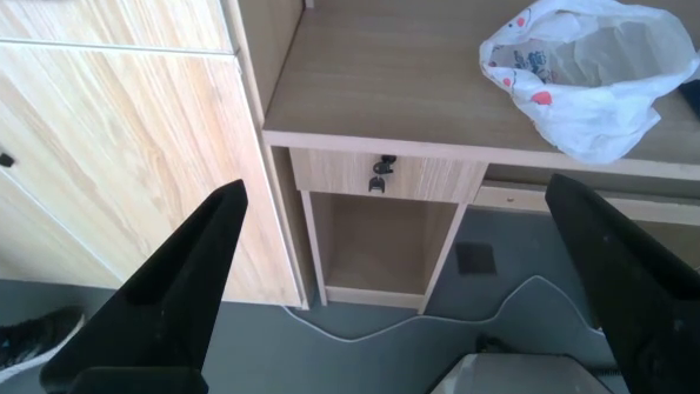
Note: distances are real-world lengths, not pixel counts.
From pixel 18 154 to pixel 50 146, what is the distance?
2.73 inches

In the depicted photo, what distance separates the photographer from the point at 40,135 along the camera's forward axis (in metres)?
0.576

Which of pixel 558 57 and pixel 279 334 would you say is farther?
pixel 279 334

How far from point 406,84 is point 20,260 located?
0.994 m

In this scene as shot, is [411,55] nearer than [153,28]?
No

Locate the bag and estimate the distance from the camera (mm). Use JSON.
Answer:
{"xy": [588, 59], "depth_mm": 633}

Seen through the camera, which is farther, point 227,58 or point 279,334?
point 279,334

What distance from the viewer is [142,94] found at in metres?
0.501

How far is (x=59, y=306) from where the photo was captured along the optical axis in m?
1.092

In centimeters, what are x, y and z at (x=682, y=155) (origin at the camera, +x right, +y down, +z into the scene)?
(45.6, -5.6, 52.1)

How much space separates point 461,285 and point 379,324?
0.904 feet

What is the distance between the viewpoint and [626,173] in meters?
0.531

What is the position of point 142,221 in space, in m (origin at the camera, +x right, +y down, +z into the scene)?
(-0.391, 0.047, 0.734)

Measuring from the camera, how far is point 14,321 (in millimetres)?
1060

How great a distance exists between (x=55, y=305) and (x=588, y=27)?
143.5 centimetres

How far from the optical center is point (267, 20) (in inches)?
20.59

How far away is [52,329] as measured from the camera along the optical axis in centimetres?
104.0

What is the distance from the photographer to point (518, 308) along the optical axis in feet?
3.581
